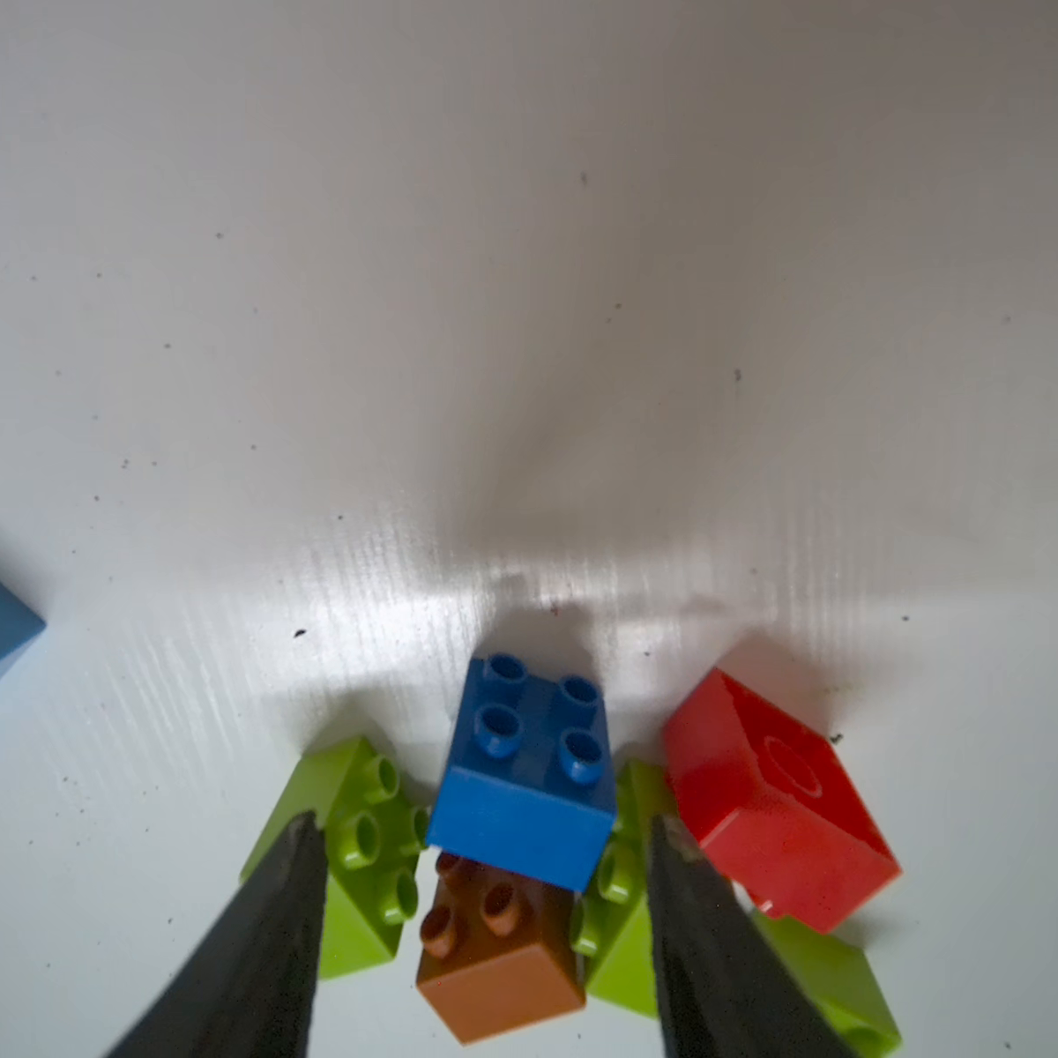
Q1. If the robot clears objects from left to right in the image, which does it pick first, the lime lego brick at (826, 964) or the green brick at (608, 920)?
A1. The green brick

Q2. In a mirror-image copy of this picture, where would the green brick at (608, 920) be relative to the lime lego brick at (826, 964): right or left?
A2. Right

